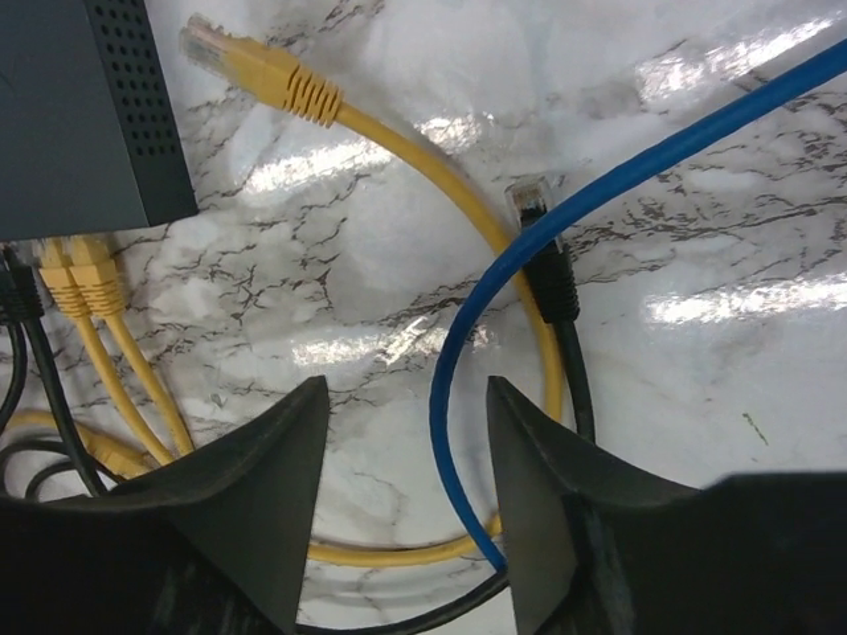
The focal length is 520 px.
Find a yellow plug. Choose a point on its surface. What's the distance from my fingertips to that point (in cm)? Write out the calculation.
Where the fingertips would meet: at (405, 389), depth ≈ 14.9 cm
Yellow plug: at (266, 72), depth ≈ 13.8 cm
Ahead = object depth - fingertip depth = 13.8 - 14.9 = -1.1 cm
Right of the fingertips ≈ -3.7 cm
Down from the fingertips ≈ -8.6 cm
Distance = √(ahead² + right² + down²) = √((-1.1)² + (-3.7)² + (-8.6)²) = 9.4 cm
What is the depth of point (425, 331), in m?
0.183
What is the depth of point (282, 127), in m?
0.170
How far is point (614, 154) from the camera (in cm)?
14.7
